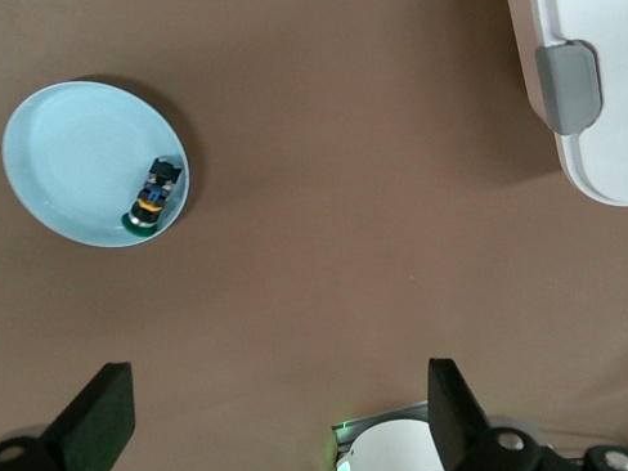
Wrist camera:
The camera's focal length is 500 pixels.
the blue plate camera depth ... 51.1 cm
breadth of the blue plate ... 18.6 cm
